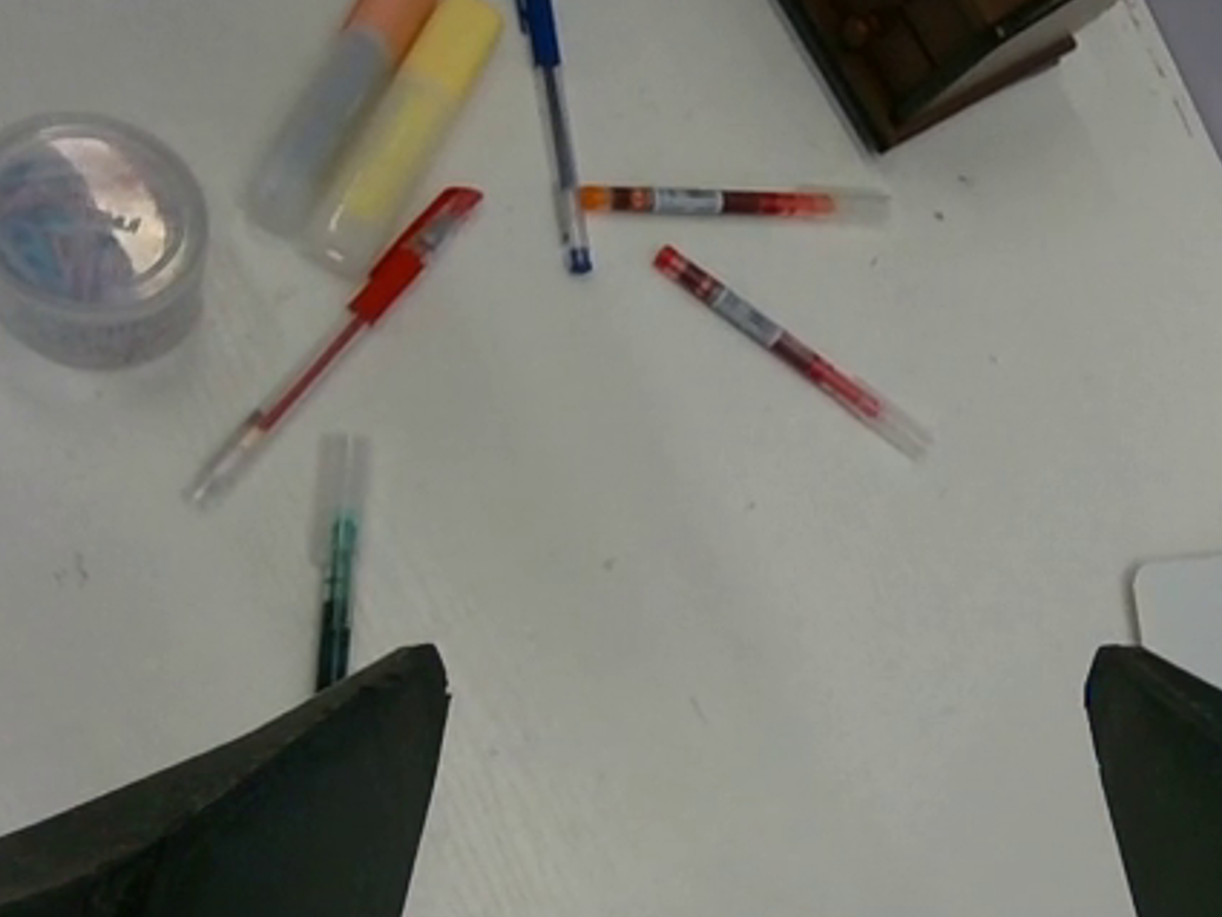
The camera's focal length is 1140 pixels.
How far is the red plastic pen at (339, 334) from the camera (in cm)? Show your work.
Physical size ≈ 14.5 cm
Opposite edges: (191, 501), (468, 190)
Apparent size = √((468 - 191)² + (501 - 190)²) = 416 px
Distance = focal length × physical size / apparent size = 1140 × 14.5 / 416 = 39.7 cm
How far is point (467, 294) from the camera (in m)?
0.409
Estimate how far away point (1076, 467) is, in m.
0.534
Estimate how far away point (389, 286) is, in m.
0.390
